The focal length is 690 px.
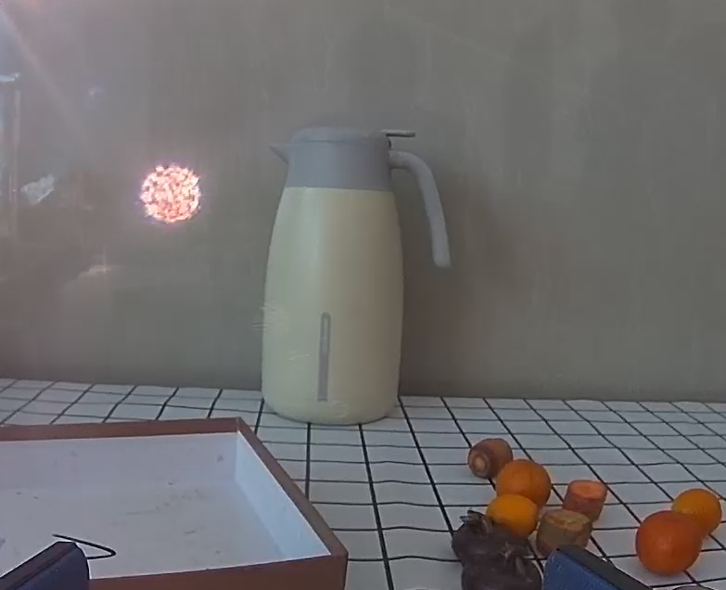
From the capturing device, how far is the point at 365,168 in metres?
0.62

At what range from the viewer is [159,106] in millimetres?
732

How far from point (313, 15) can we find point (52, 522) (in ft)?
1.93

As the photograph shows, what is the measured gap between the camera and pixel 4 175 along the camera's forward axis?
0.73 m

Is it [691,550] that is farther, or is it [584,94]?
[584,94]

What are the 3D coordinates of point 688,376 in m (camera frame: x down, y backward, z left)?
(0.091, -0.799, -0.409)

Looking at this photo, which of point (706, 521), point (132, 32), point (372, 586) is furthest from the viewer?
point (132, 32)

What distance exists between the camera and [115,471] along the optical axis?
0.45 m

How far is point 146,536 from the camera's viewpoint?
38.7cm

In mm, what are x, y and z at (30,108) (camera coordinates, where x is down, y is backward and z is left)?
(-227, -722, 379)

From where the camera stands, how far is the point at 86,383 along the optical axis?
71.6cm

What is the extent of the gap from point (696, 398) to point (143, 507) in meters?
0.69

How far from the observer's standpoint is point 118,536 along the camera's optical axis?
15.00 inches

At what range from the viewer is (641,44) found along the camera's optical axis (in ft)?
2.47

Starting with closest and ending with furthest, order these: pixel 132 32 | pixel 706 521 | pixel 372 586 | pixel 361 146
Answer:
pixel 372 586
pixel 706 521
pixel 361 146
pixel 132 32

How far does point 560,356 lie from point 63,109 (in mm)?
640

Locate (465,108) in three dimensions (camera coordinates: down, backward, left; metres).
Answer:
(-0.210, -0.751, -0.115)

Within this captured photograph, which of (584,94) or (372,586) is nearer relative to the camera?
(372,586)

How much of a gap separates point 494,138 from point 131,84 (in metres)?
0.41

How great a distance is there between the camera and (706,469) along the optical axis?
552 mm

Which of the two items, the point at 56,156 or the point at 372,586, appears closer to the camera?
the point at 372,586

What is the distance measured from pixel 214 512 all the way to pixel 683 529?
0.977 feet

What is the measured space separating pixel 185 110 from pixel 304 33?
0.16 metres
